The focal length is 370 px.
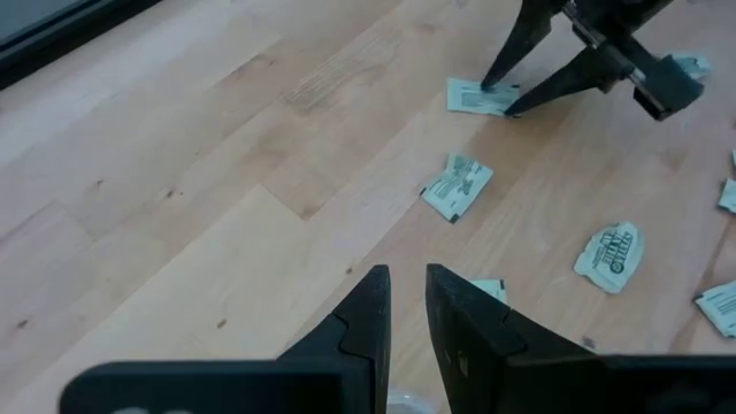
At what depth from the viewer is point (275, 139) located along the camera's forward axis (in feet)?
0.934

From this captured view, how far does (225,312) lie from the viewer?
0.230 m

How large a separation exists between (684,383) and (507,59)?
312 millimetres

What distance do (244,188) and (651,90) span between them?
0.284m

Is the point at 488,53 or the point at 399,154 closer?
the point at 399,154

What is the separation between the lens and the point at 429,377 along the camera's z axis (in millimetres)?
222

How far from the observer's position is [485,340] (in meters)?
0.064

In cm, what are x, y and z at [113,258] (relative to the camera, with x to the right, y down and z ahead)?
(-16.8, 3.1, 24.0)

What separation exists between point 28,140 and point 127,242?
12.0cm

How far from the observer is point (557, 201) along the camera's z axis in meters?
0.276

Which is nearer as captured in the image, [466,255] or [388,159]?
[466,255]

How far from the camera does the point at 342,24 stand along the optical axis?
13.39 inches

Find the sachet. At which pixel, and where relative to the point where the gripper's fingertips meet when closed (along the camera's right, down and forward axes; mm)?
[474,98], offset (77, -114, 203)

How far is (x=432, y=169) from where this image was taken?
0.282 metres

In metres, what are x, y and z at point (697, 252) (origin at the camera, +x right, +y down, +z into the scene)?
(0.236, 0.030, 0.266)

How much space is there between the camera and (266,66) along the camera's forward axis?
1.031 feet

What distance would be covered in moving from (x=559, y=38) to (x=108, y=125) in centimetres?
39.7

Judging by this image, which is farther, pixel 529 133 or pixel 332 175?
pixel 529 133
